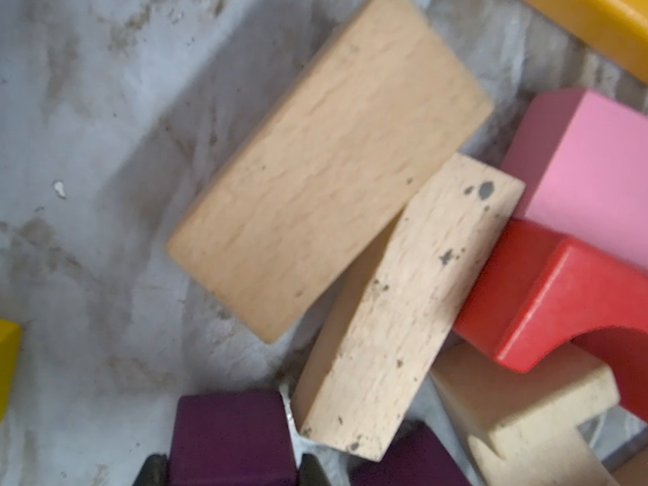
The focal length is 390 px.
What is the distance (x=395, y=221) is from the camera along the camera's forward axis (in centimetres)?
9.6

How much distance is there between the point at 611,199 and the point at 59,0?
0.421ft

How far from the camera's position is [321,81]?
69mm

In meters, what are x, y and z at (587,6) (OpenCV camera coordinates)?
(0.052, -0.045, 0.096)

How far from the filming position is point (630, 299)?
97mm

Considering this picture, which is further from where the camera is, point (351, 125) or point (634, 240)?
point (634, 240)

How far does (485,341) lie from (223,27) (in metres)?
0.088

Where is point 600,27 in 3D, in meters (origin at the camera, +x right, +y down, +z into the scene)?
(0.057, -0.043, 0.100)

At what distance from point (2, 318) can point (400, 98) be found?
0.342 ft

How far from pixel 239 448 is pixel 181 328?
0.032m

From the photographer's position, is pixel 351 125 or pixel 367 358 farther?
pixel 367 358

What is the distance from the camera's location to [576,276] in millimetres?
93

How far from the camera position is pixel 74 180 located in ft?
0.278

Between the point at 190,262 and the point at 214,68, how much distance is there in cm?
4.5

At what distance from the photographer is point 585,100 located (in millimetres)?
97

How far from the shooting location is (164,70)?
3.36 inches

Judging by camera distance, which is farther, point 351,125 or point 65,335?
point 65,335

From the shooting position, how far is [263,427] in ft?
0.314

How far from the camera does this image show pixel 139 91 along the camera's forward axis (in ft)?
0.278

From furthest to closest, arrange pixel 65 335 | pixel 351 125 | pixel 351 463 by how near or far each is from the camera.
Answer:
pixel 351 463
pixel 65 335
pixel 351 125

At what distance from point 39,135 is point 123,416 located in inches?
2.87

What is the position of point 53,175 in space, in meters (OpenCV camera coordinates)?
(-0.064, -0.015, 0.083)

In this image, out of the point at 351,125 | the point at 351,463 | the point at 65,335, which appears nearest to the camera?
the point at 351,125
